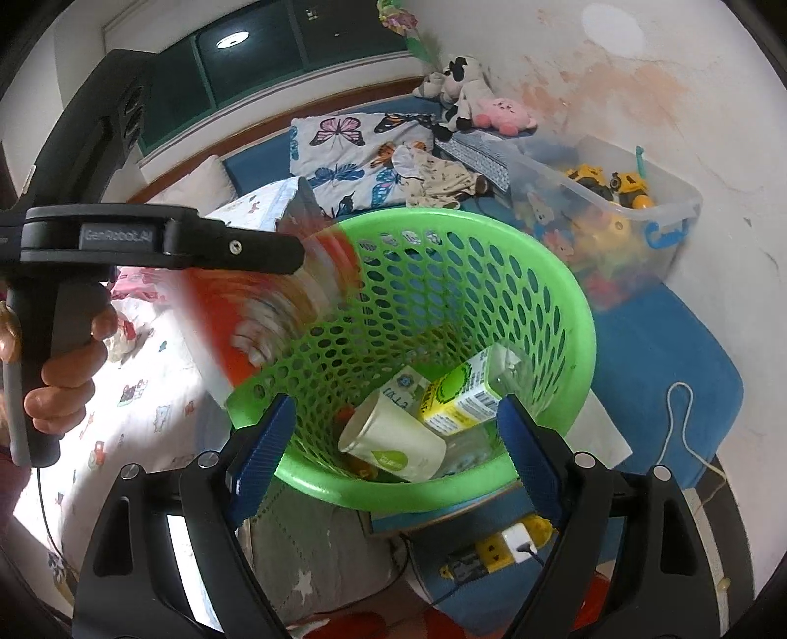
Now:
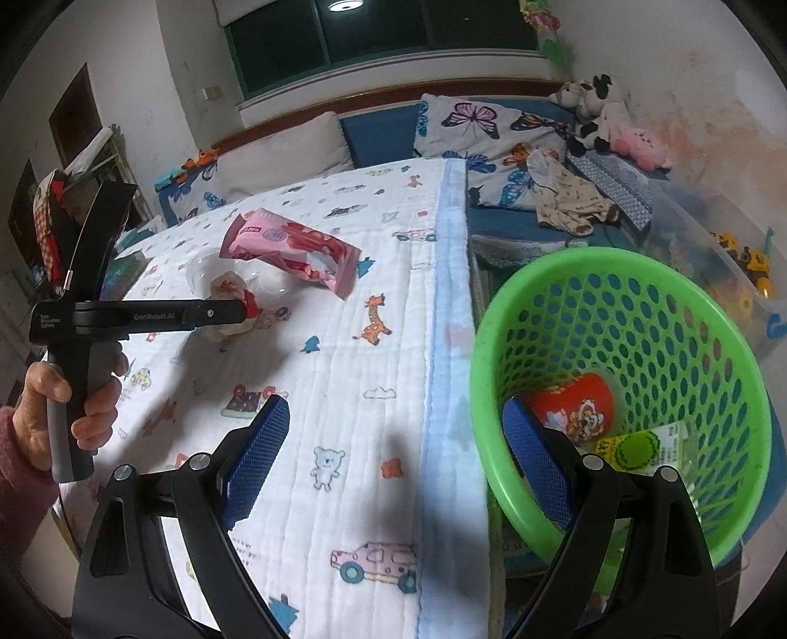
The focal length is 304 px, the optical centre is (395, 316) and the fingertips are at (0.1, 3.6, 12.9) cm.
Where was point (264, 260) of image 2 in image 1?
[133, 297]
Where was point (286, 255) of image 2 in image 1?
[143, 290]
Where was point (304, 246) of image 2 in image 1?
[152, 280]
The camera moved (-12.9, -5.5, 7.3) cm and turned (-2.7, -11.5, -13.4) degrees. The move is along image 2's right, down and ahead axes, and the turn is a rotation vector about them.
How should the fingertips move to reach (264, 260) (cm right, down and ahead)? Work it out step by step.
Same point in image 1: (133, 297)
Lens distortion: too large to triangulate
Estimated depth ≈ 23.9 cm
Right of the camera ≈ -11.2 cm
Down from the camera ≈ -4.8 cm
Offset = (right, down, depth) - fingertips = (-11.2, -4.8, 23.9) - (0.1, 3.6, 12.9) = (-11.3, -8.4, 11.0) cm
Between the fingers? no
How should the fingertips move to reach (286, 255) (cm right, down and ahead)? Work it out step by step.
Same point in image 1: (143, 290)
Lens distortion: too large to triangulate
Estimated depth ≈ 23.4 cm
Right of the camera ≈ -9.0 cm
Down from the camera ≈ -5.0 cm
Offset = (right, down, depth) - fingertips = (-9.0, -5.0, 23.4) - (0.1, 3.6, 12.9) = (-9.1, -8.6, 10.5) cm
Between the fingers? no
